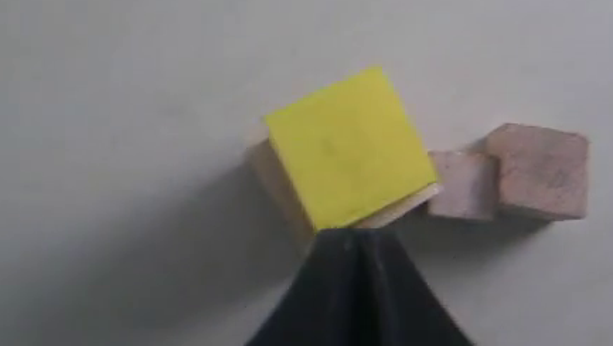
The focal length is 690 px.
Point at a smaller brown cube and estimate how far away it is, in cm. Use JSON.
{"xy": [544, 182], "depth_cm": 39.3}
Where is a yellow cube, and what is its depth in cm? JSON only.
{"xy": [348, 146], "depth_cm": 29.7}
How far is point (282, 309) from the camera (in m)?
0.088
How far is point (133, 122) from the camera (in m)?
0.437
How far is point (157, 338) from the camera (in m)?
0.412
